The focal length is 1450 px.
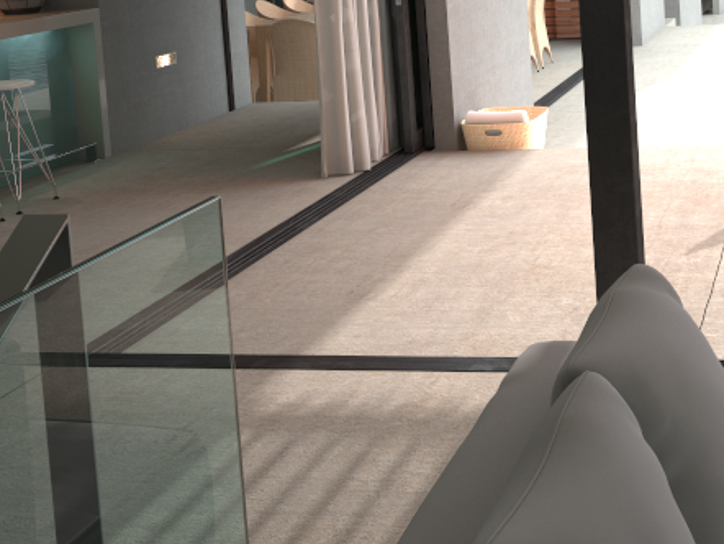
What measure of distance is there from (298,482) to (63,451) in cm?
201

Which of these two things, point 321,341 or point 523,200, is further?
point 523,200

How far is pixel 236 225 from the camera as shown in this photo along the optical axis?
6.66m

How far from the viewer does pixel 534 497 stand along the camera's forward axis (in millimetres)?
1243

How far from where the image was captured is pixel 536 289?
5247 mm

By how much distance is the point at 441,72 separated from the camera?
26.7ft

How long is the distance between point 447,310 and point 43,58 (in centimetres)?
423

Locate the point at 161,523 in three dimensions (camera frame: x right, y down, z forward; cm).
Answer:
(-25, 31, 193)

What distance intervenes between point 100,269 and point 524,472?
0.65 meters

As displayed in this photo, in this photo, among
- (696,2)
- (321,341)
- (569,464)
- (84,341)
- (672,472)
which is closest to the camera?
(569,464)

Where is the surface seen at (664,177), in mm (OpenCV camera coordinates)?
(1472, -447, 7009)

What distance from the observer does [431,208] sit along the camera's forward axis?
22.1 ft

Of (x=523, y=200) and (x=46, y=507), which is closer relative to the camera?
(x=46, y=507)

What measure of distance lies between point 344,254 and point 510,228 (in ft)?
2.42

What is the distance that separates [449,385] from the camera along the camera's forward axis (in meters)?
4.25

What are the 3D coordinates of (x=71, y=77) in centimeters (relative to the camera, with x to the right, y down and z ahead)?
(-174, -116, 877)

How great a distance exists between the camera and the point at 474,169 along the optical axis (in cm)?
763

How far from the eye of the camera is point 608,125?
12.8ft

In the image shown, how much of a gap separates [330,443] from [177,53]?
20.4 ft

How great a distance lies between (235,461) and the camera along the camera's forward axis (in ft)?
7.01

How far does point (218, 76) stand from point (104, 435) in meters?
8.75

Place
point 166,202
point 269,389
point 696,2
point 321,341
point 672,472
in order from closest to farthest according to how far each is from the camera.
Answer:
point 672,472, point 269,389, point 321,341, point 166,202, point 696,2

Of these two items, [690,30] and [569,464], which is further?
[690,30]
